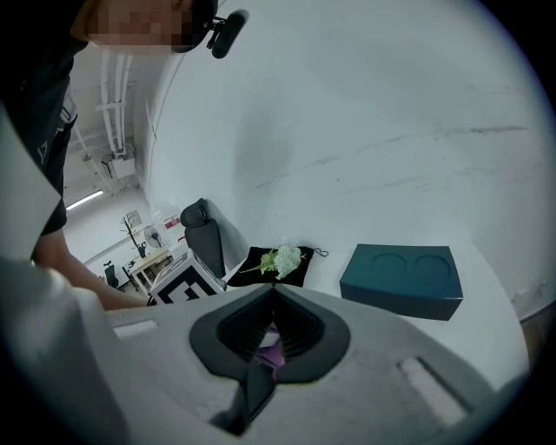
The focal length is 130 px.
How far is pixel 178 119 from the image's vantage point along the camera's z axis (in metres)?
0.668

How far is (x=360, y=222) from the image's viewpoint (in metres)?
0.363

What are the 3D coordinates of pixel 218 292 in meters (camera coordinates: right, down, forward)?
(-0.065, 0.083, 0.133)

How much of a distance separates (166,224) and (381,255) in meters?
1.732

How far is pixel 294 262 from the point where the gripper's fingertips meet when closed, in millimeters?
328

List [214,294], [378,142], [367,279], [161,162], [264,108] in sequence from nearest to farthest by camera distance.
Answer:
[214,294], [367,279], [378,142], [264,108], [161,162]

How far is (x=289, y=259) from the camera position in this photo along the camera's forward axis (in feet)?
1.356

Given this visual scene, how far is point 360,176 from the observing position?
1.037ft

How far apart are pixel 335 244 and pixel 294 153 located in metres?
0.341

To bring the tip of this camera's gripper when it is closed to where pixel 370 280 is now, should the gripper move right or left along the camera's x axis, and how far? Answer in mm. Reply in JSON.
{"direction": "right", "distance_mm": 199}

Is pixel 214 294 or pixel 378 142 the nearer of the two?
pixel 214 294

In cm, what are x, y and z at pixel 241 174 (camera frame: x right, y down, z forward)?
(-14.7, -20.2, 54.9)

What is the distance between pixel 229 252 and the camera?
931mm

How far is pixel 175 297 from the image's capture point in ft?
0.361

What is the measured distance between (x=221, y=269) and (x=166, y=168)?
4.098 feet

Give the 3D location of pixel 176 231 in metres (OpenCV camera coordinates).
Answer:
(-1.116, 0.129, 1.282)

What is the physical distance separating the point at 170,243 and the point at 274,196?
4.880ft

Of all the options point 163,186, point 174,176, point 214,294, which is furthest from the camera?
point 163,186

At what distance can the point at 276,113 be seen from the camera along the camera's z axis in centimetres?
35.8

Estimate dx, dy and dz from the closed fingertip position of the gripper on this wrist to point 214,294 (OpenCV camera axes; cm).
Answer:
(-6.2, 3.0, 2.3)

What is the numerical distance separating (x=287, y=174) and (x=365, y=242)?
0.345m

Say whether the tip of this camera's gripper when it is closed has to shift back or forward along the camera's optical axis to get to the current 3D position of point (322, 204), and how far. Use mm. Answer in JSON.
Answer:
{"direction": "forward", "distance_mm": 305}

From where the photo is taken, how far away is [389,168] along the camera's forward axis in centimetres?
26.2

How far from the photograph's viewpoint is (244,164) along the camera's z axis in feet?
1.704

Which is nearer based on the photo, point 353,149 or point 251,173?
point 353,149

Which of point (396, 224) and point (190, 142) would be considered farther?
point (190, 142)

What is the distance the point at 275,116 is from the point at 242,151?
0.650ft
